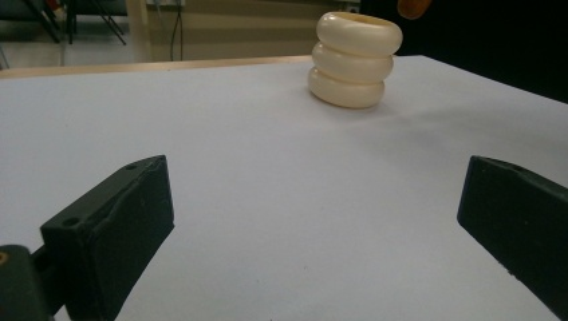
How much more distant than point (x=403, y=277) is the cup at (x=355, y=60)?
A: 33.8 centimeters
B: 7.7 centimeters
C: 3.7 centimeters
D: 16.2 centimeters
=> D: 16.2 centimeters
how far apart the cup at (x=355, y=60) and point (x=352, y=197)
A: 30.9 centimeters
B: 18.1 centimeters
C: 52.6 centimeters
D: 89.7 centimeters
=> B: 18.1 centimeters
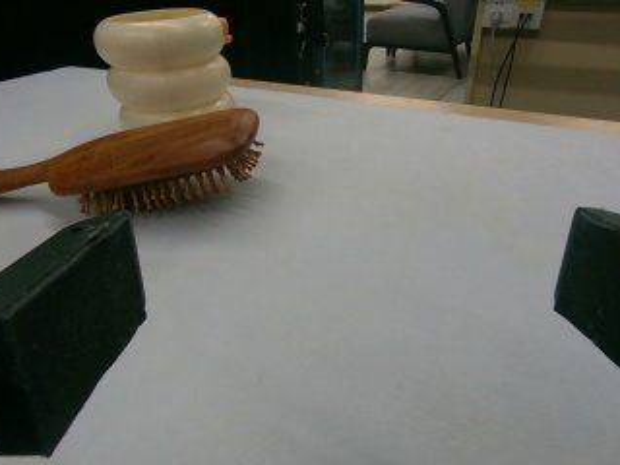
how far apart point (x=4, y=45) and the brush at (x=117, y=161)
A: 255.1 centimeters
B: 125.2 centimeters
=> B: 125.2 centimeters
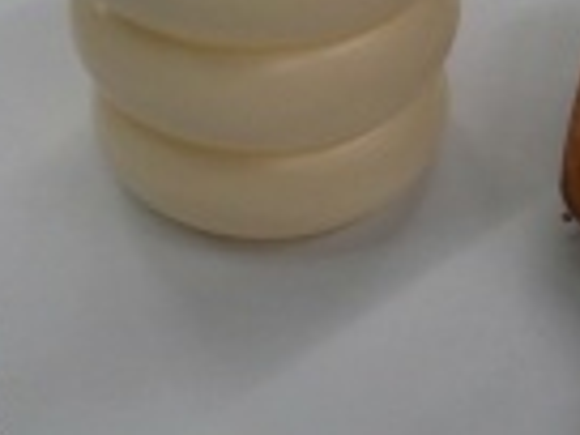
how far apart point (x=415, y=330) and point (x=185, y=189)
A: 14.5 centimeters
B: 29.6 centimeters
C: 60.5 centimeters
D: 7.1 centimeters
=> D: 7.1 centimeters
